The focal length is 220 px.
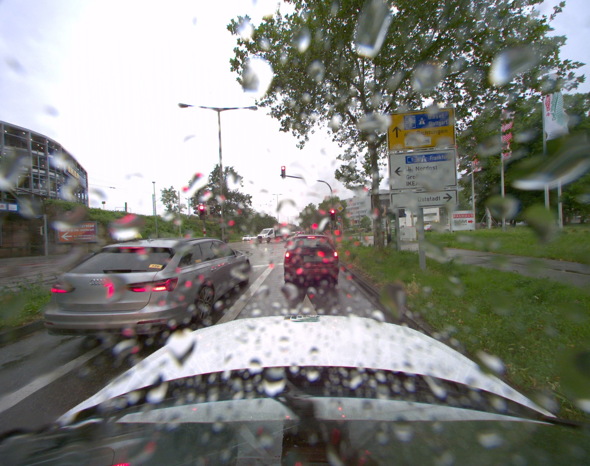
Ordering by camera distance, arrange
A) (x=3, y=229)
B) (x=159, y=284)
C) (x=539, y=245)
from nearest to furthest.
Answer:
(x=159, y=284) < (x=539, y=245) < (x=3, y=229)

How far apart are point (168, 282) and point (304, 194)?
571 inches

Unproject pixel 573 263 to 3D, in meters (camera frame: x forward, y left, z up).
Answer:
(7.36, -9.13, -1.05)

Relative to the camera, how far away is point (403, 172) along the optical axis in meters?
6.77

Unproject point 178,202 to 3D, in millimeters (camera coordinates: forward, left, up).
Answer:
(40820, 22364, 5266)

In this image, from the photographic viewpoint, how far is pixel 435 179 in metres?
6.66

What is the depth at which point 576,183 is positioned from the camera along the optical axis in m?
7.52

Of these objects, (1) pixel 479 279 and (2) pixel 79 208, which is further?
(2) pixel 79 208

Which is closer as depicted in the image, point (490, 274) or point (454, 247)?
point (490, 274)

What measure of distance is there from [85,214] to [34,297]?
34.7m

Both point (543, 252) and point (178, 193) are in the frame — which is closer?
point (543, 252)

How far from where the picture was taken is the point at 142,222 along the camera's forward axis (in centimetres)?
4105

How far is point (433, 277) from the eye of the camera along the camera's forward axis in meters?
5.91

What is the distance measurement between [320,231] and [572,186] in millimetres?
9227

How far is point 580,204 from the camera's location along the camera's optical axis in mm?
8028

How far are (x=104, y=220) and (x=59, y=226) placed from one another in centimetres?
443

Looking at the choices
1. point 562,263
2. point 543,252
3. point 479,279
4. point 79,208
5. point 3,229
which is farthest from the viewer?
point 79,208

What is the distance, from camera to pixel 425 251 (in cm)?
1279

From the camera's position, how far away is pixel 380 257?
8.61 meters

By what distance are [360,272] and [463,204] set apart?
3612 millimetres

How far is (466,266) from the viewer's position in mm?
6658

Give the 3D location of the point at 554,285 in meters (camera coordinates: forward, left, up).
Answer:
(4.54, -5.26, -1.09)

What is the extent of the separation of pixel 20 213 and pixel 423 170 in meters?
42.0
